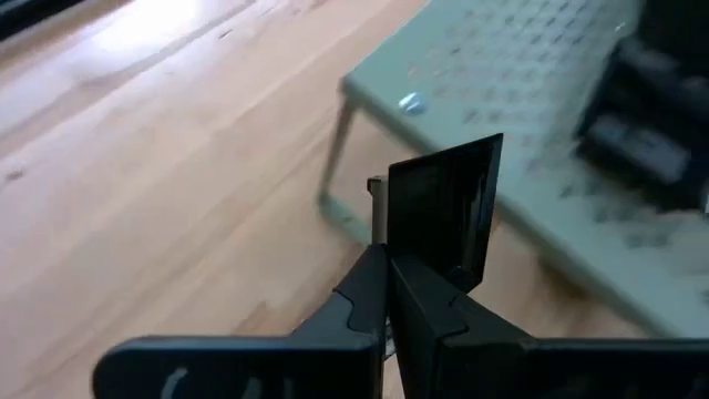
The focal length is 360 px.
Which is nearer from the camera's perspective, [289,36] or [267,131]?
[267,131]

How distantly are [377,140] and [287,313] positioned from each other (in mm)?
164

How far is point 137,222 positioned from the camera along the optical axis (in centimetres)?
26.3

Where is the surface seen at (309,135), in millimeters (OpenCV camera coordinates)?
(-41, -58, 312)

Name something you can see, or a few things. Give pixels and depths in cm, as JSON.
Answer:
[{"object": "plate", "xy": [445, 207], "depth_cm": 11.8}]

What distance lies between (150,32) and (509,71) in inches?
12.47

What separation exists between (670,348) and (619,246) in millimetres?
129

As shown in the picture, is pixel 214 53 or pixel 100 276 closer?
pixel 100 276

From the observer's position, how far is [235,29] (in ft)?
1.114

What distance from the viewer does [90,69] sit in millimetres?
300

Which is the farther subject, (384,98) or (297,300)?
(297,300)

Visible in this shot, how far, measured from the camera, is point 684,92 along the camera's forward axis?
14.3cm

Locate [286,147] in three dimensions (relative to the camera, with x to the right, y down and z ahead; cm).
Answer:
(-6.0, -4.7, 30.4)

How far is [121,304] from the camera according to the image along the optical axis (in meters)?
0.242

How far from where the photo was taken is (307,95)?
0.327 metres

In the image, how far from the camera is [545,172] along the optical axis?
14.8 centimetres

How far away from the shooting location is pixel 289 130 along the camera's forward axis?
0.311 meters

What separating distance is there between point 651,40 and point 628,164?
2.39 inches
